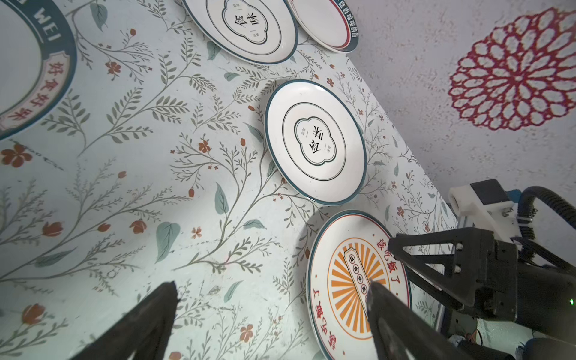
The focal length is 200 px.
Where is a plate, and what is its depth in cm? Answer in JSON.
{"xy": [315, 140], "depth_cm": 30.0}
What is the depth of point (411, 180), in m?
0.40
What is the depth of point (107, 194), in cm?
17.5
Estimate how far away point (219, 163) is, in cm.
22.9
